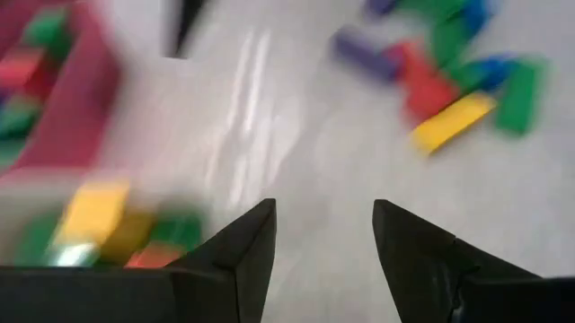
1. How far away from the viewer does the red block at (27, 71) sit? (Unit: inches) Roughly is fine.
About 9 in from the camera.
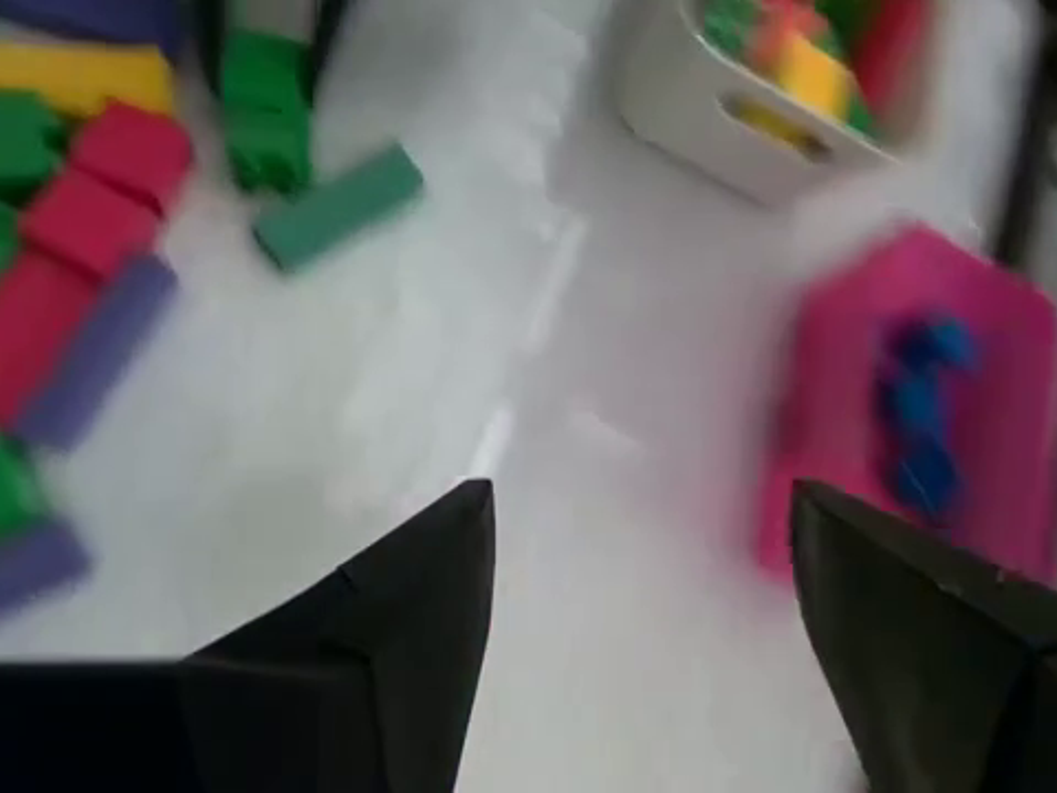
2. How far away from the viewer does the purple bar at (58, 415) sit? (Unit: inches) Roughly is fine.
About 9 in from the camera.
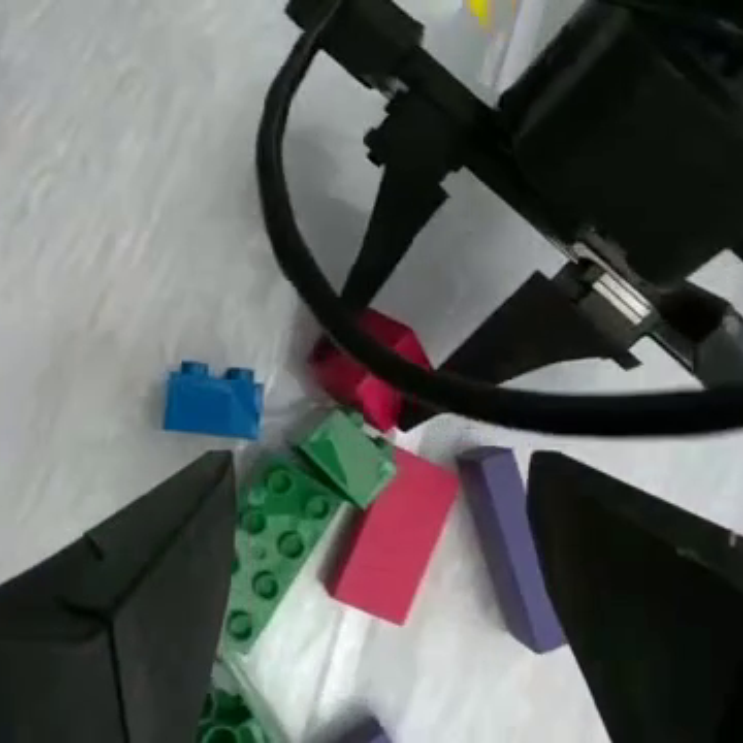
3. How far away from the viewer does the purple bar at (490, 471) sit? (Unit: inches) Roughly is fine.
About 10 in from the camera.
